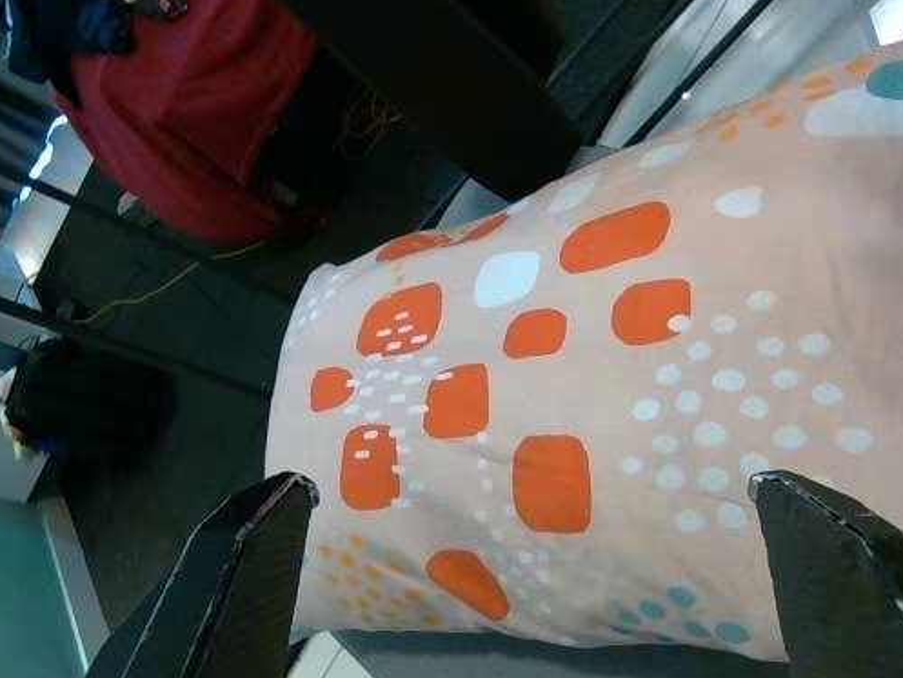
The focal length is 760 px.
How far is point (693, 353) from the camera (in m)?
0.440
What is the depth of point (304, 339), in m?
0.730
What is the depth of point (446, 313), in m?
0.593
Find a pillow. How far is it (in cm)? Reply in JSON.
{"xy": [624, 404], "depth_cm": 45.7}
